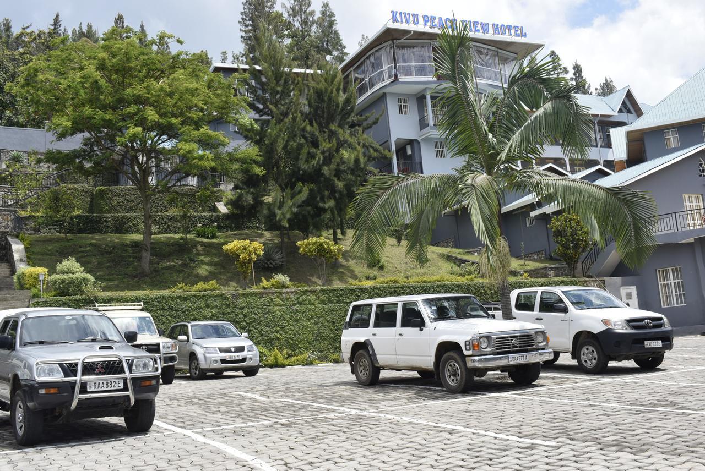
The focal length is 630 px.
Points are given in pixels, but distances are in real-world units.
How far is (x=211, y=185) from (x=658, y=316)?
990 inches

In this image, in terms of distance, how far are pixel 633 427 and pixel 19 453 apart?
305 inches

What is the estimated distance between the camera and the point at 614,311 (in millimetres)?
14586

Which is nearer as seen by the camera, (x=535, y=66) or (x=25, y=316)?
(x=25, y=316)

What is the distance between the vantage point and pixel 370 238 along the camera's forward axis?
15812 mm

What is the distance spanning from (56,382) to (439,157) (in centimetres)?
4236

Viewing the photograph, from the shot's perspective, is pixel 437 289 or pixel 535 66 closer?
pixel 535 66

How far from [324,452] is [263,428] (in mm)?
1992

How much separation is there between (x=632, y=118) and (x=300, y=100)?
36.0 metres

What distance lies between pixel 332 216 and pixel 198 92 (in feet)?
32.2

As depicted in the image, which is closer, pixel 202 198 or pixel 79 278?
pixel 79 278

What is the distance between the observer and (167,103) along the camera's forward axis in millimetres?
30594

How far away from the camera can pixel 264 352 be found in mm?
21688

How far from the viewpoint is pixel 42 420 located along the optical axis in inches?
329

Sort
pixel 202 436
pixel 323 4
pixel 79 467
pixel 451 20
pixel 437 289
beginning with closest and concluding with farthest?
pixel 79 467, pixel 202 436, pixel 451 20, pixel 437 289, pixel 323 4

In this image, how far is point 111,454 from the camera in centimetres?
782

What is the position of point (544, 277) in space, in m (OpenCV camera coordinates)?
(9.82, 2.16, 32.28)

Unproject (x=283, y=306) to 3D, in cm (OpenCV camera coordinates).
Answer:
(-243, 251, 2222)

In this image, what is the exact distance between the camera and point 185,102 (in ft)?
101

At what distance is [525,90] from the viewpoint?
17047 mm

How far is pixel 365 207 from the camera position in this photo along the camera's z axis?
16062mm

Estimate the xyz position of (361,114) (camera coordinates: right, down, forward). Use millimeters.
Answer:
(662, -9381, 48969)

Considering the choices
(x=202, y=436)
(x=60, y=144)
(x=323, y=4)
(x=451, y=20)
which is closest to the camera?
(x=202, y=436)
